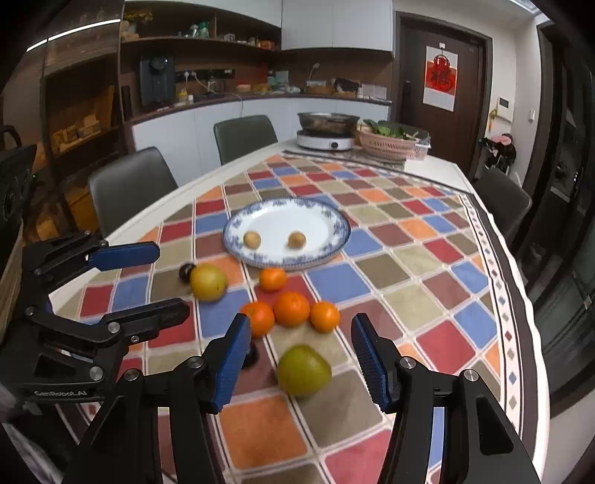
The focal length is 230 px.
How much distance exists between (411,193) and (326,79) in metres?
1.96

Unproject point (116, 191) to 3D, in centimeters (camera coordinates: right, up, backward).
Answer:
(-71.7, 25.5, -65.4)

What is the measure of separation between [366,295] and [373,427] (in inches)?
6.58

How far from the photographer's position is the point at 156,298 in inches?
10.77

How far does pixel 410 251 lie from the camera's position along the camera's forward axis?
0.36 meters

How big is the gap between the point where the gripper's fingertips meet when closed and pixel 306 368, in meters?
0.07

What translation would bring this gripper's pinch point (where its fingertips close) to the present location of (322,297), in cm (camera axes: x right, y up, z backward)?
(2.6, -1.5, -15.6)

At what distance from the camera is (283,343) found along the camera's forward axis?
23.5 centimetres

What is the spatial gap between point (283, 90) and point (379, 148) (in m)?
1.73

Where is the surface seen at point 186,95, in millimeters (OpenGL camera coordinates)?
(-784, 1108, -1142)

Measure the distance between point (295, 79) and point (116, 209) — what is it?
6.923ft

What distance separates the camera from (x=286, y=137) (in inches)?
73.06

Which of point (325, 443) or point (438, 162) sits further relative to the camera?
point (438, 162)

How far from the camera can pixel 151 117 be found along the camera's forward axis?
756 millimetres

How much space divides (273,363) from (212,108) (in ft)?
4.51

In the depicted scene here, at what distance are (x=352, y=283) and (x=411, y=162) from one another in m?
0.78

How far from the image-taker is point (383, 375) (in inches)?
2.83

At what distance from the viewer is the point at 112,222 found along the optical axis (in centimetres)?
65.2

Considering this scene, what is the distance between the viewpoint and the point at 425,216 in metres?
0.46

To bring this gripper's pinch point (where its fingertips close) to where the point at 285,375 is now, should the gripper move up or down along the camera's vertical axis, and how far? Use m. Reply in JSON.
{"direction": "down", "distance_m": 0.063}

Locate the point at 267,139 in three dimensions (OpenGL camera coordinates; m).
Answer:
(-0.170, 0.590, -1.043)

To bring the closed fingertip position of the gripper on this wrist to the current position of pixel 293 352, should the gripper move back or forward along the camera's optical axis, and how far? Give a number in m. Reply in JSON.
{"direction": "forward", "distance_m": 0.054}

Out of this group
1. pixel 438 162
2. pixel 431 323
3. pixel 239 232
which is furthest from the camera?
pixel 438 162

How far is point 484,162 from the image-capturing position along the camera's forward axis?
148.1cm

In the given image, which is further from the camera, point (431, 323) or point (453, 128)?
point (453, 128)

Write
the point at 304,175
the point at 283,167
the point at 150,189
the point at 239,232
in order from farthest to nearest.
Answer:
the point at 150,189 → the point at 283,167 → the point at 304,175 → the point at 239,232

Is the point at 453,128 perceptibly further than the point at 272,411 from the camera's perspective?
Yes
